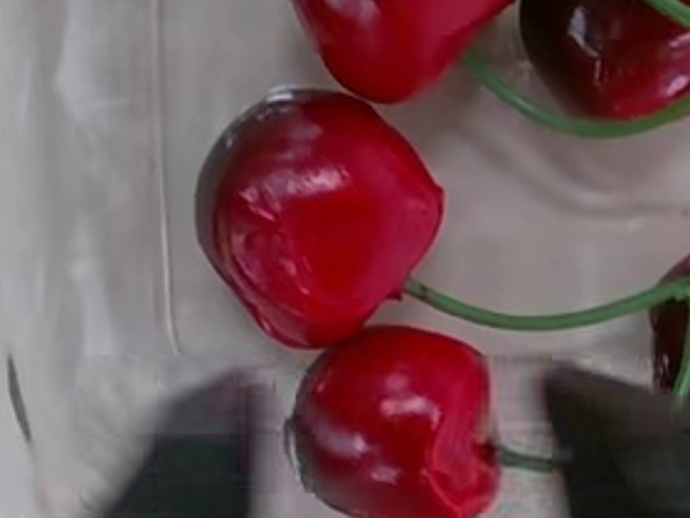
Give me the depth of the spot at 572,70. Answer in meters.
roughly 0.126 meters
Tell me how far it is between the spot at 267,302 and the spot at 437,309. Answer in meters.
roughly 0.035 meters
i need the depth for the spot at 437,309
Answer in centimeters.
roughly 14.4 centimeters
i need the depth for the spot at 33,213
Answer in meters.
roughly 0.144 meters
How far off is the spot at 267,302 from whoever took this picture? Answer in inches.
roughly 4.7 inches
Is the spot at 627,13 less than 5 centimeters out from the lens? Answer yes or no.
no
